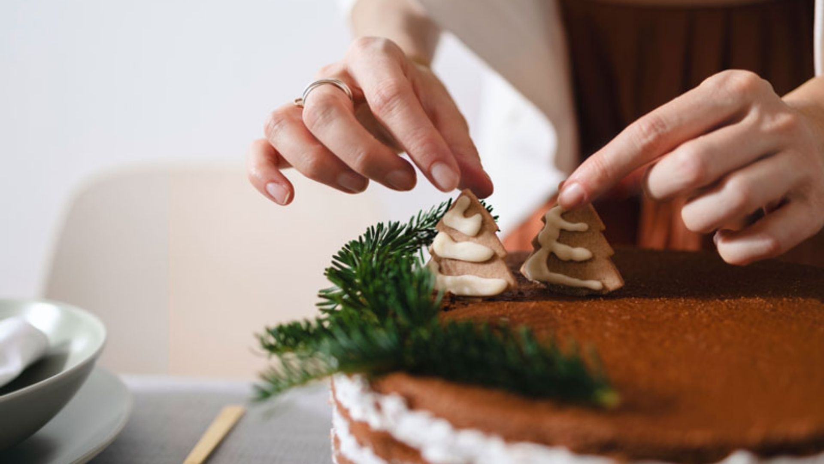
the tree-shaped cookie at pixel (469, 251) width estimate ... 1.5 in
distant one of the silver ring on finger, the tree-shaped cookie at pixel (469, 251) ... the silver ring on finger
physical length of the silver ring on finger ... 0.9 in
